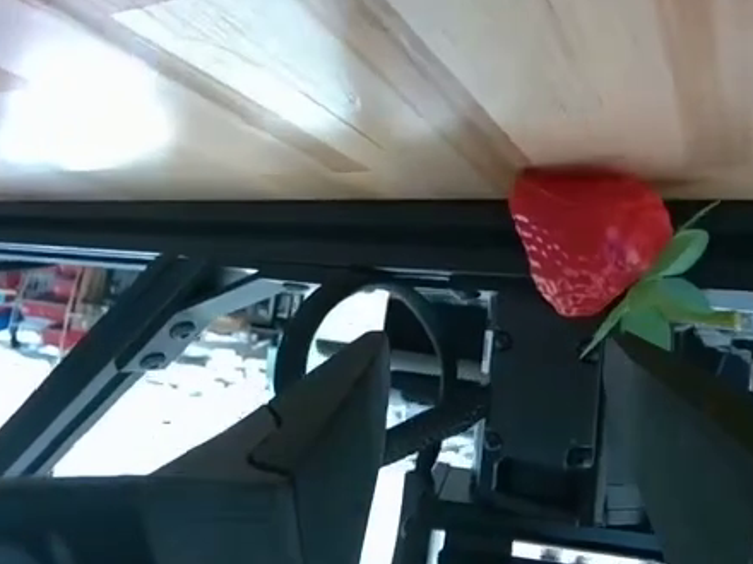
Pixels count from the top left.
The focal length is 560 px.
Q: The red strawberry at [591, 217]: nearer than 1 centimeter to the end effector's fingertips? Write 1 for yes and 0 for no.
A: 0
